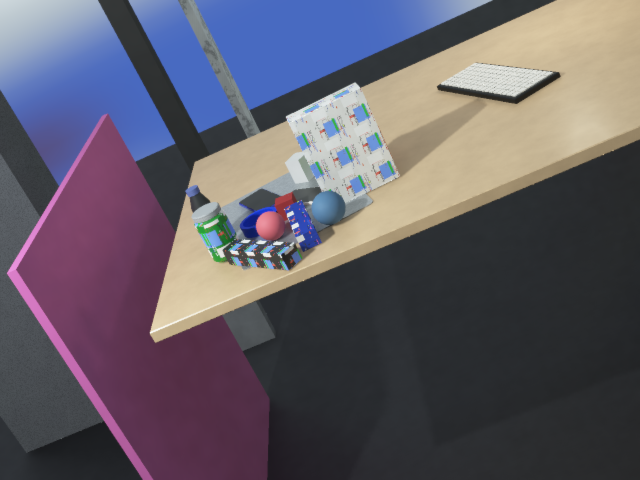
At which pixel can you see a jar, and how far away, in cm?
(214, 229), 206.2 cm

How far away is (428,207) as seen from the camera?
189.7cm

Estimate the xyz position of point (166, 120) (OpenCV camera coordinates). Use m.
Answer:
(-0.660, -0.514, 4.148)

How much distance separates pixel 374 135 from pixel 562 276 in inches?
52.11

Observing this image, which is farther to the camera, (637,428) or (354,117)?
(637,428)

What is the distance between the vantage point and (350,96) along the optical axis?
6.598 feet

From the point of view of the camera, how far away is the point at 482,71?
2.42m

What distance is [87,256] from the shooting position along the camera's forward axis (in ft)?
7.37

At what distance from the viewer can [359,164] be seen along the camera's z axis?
2067 mm

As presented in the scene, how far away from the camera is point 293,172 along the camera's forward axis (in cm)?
232.1

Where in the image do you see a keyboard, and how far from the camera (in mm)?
(498, 82), 2296 mm

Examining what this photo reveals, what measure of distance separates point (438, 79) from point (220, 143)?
12.632 feet

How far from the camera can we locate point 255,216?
2215mm

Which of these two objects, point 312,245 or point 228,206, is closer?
point 312,245

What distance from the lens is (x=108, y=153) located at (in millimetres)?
2695

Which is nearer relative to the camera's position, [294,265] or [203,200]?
[294,265]

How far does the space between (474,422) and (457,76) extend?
3.131 feet

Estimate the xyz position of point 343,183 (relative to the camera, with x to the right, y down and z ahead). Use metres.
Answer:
(0.051, -0.122, 2.076)

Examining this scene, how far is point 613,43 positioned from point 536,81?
21.8cm
